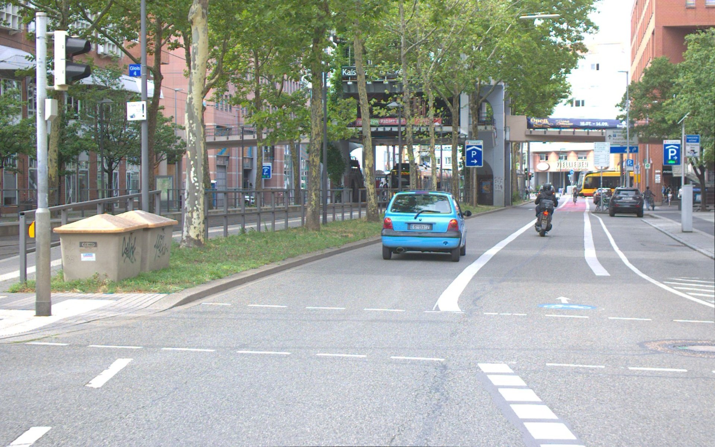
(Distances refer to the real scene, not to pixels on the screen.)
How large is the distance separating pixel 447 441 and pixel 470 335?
551 cm

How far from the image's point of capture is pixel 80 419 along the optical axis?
8112mm

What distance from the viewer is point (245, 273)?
64.9 feet

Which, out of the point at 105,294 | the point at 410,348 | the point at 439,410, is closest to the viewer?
the point at 439,410

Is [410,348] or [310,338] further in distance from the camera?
[310,338]

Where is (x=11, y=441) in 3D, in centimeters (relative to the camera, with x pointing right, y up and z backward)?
(-202, -131, -752)

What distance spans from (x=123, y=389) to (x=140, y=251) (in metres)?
8.38

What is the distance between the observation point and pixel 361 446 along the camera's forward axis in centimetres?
749

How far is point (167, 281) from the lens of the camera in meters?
17.6

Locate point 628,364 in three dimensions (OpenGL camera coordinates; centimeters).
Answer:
(242, -128, -1131)

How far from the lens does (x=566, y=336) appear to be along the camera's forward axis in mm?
13136

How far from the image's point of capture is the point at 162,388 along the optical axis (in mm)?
9578

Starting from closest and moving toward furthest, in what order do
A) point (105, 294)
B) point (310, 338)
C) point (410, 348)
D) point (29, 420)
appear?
point (29, 420) → point (410, 348) → point (310, 338) → point (105, 294)

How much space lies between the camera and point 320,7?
34.0m

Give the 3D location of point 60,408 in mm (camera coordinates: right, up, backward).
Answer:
(-1993, -1275, -8627)

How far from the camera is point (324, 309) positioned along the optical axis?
15.4 metres

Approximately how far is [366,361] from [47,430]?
3763 millimetres

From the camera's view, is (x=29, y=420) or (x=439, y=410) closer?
(x=29, y=420)

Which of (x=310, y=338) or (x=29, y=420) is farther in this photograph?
(x=310, y=338)

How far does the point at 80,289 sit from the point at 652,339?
7.59 metres

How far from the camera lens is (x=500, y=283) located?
20.0 m

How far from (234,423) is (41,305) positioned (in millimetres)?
7423

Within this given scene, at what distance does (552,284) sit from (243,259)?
5.34 m
